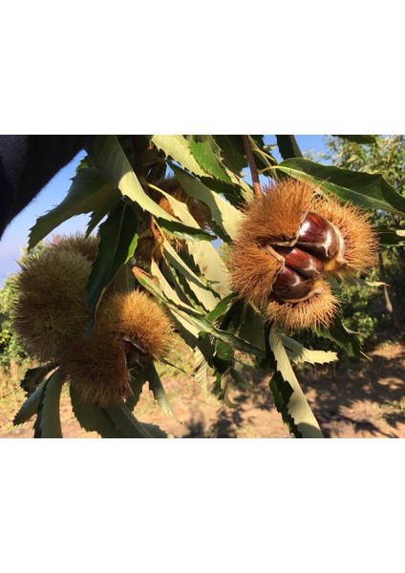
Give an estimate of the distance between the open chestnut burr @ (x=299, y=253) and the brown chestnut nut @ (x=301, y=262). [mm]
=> 5 millimeters
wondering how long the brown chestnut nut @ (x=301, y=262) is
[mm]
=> 30 millimeters
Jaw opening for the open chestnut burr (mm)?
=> 74 millimeters
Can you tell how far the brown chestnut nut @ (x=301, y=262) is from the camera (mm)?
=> 374 millimeters
